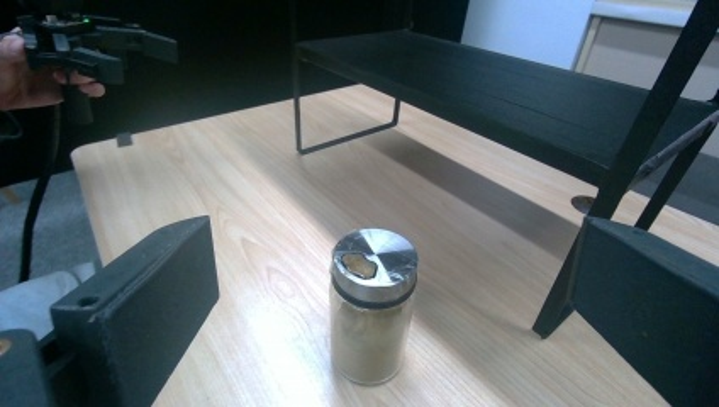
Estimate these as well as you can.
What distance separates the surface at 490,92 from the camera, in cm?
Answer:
41.3
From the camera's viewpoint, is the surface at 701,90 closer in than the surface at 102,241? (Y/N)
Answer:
N
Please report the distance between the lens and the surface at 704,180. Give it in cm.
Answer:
130.8
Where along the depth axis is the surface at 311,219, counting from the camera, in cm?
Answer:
56.0
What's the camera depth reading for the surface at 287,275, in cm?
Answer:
46.3
